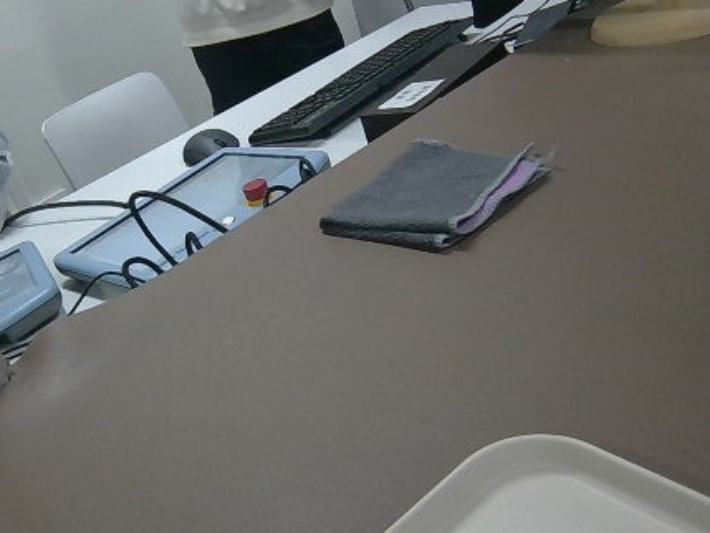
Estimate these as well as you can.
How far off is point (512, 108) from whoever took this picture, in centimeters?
67.3

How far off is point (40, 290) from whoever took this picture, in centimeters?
81.1

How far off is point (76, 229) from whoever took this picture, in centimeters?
101.9

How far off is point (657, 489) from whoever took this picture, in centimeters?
27.6

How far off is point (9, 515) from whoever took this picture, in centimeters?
37.6

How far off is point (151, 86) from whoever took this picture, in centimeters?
179.7

